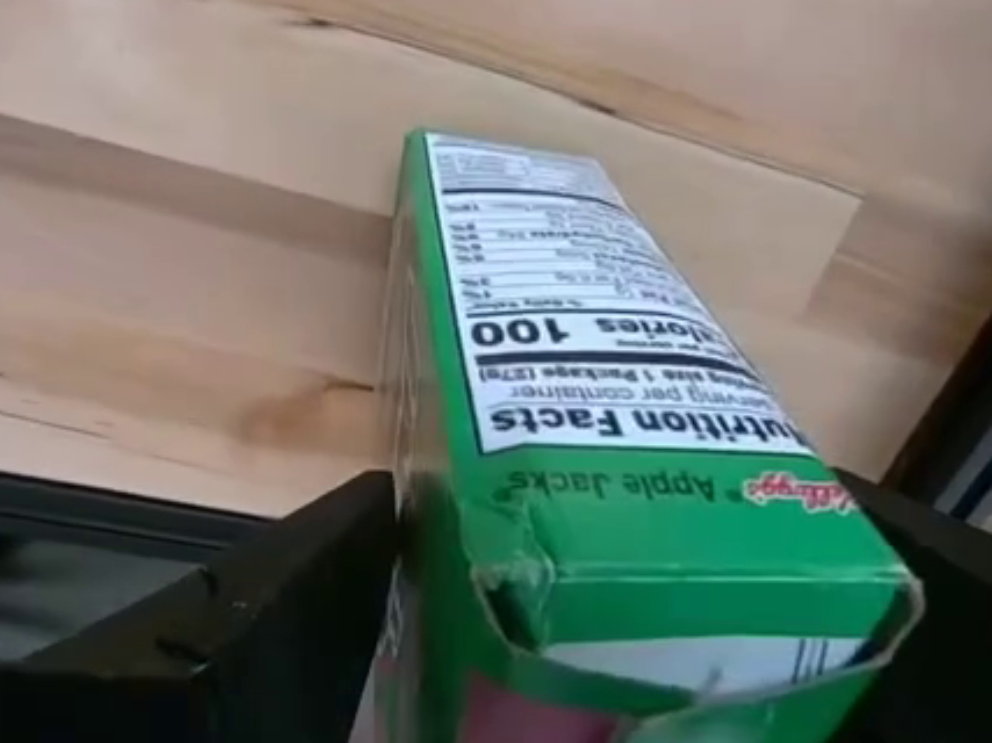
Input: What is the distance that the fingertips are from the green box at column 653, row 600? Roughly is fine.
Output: 5 cm
